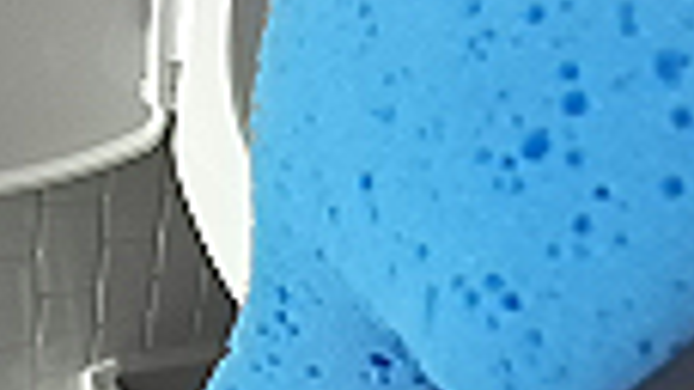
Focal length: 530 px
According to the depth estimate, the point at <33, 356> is 85.5 centimeters from the camera.
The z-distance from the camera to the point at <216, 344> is 102.7 centimeters.
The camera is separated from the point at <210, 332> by 101.5 centimeters.
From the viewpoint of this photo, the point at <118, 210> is 80.0 centimeters away.
